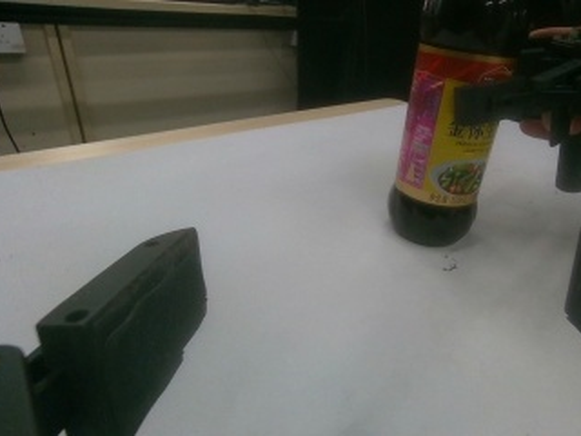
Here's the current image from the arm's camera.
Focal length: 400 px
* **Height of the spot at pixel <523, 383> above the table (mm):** 0
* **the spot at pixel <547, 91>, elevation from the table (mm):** 118
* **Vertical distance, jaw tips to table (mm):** 93
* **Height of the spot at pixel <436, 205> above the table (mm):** 35
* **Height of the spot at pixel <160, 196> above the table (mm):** 0
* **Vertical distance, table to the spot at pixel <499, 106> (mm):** 107
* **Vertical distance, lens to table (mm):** 154
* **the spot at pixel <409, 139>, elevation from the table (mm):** 75
